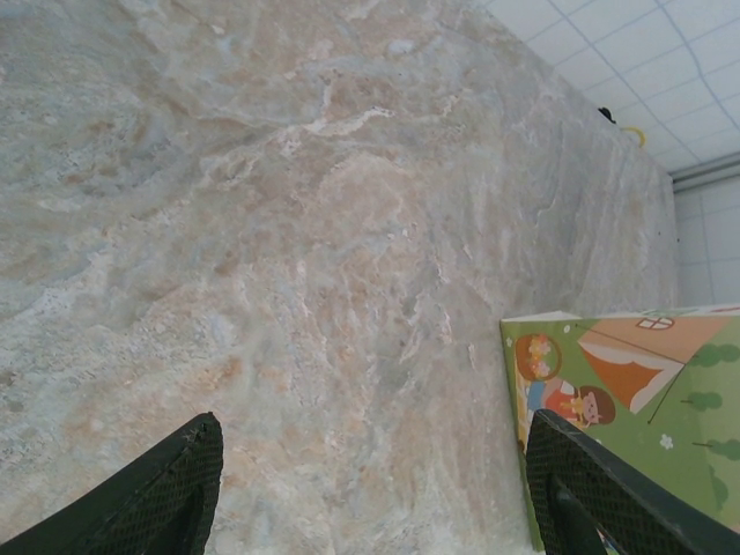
Prompt: I want the one farther from the camera, the point at (135, 251) or the point at (357, 419).
Response: point at (357, 419)

Prompt: Give me the depth of the point at (207, 157). Report lengths in centimetres. Number only.
Response: 27.6

Prompt: Compared to the point at (73, 426), how much farther from the lens is the point at (363, 138)? Report lengths in centimetres. Number only.
Response: 14.0

Prompt: Find out if the point at (597, 474) is farther than 4 cm from the camera
(yes/no)
Response: Yes.

Prompt: From this vantage point, how far off is the point at (331, 356)? Report lengths in centimetres. Number only.
Response: 30.7

Prompt: Quick check: how far is the point at (357, 419) from the point at (331, 356)? Report lengths in centimetres. Number only.
Response: 4.8

